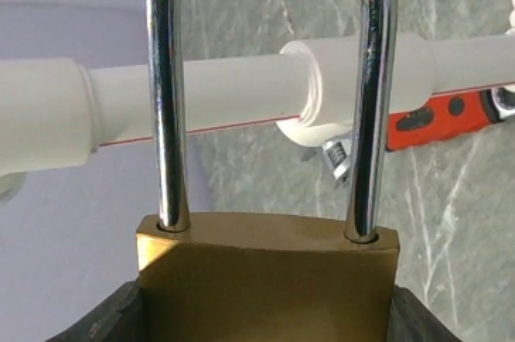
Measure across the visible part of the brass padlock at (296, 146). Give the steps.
True size ≈ 4.5 cm
Edge pixels: (156, 146), (382, 146)
Size in the image = 382 - 156 = 226 px
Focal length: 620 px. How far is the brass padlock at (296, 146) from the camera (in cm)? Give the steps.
Distance from the camera = focal length · true size / size in the image = 620 · 4.5 / 226 = 12.3 cm
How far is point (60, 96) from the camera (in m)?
0.18
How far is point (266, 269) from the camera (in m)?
0.13
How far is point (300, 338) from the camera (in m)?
0.14
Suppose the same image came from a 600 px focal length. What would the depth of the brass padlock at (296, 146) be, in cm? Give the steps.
Distance from the camera = focal length · true size / size in the image = 600 · 4.5 / 226 = 11.9 cm
